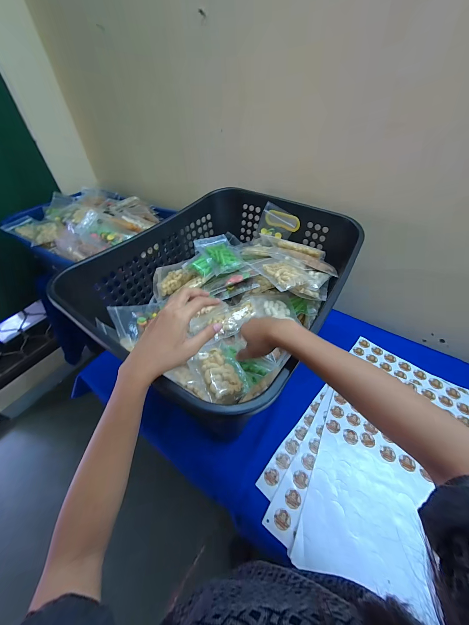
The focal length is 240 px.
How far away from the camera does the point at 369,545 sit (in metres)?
0.429

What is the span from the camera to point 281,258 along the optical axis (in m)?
0.584

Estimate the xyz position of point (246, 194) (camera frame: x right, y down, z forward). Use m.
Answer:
(0.035, -0.334, 0.663)

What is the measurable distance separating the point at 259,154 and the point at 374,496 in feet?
2.852

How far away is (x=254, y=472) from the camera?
0.508 m

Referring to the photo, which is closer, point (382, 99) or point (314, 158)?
point (382, 99)

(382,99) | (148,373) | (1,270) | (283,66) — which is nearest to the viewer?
(148,373)

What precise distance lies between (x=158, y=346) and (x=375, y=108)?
2.163 feet

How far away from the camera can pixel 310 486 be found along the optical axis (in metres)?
0.488

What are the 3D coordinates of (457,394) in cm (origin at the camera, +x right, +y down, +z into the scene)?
(58.0, 21.2, 61.2)

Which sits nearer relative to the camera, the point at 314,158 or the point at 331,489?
the point at 331,489

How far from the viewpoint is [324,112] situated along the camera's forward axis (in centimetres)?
56.8

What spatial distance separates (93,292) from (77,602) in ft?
1.411

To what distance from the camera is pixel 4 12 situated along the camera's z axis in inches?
30.93

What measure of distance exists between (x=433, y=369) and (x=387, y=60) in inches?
29.99

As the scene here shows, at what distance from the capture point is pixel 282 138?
0.634 metres

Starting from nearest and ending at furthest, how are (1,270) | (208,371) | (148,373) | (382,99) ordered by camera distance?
(148,373) < (208,371) < (382,99) < (1,270)

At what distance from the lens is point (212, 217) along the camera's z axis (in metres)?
0.707

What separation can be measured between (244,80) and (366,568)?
1074mm

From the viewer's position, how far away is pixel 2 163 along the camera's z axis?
999 millimetres

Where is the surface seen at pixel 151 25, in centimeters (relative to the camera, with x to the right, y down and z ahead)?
(-23.7, -82.0, 67.2)

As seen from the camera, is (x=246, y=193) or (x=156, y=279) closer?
(x=156, y=279)

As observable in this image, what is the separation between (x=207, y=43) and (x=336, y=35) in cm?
29.9
